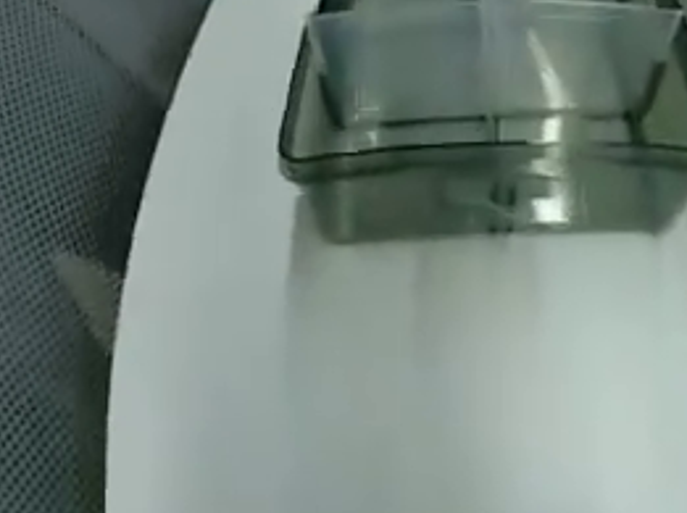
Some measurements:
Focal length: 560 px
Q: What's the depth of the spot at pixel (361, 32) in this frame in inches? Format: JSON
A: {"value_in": 6.4}
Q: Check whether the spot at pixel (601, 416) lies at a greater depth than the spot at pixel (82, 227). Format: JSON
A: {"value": false}
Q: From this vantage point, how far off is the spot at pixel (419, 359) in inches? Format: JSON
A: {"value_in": 6.1}
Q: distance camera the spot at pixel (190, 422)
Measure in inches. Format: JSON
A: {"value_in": 6.5}
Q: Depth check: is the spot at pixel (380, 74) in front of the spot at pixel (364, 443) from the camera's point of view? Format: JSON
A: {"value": false}
